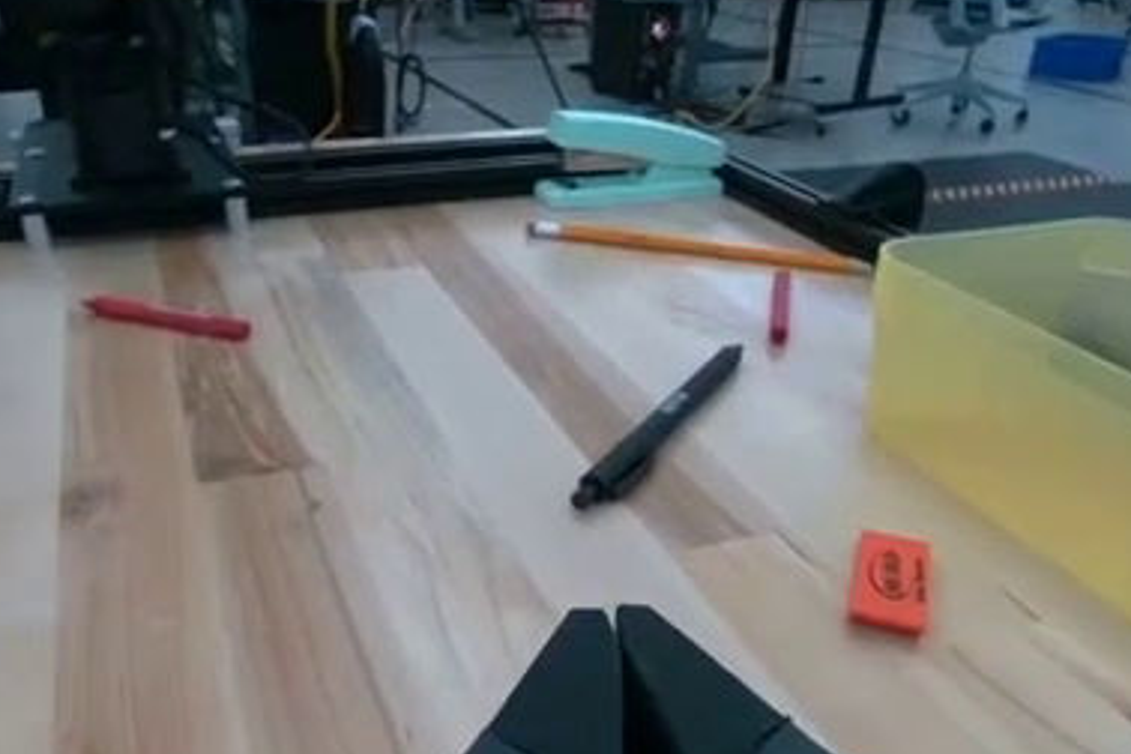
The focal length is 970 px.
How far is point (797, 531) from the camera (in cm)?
31.2
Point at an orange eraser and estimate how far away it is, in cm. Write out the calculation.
Pixel: (890, 578)
Edge pixels: (850, 577), (933, 589)
Apparent size = sqrt((933 - 850)**2 + (589 - 577)**2) = 84 px
True size ~ 2.4 cm
Distance = focal length * true size / apparent size = 970 * 2.4 / 84 = 27.7 cm
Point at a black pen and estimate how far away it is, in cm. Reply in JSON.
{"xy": [659, 429], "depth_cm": 35.4}
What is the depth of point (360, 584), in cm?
28.5
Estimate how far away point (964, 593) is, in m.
0.286
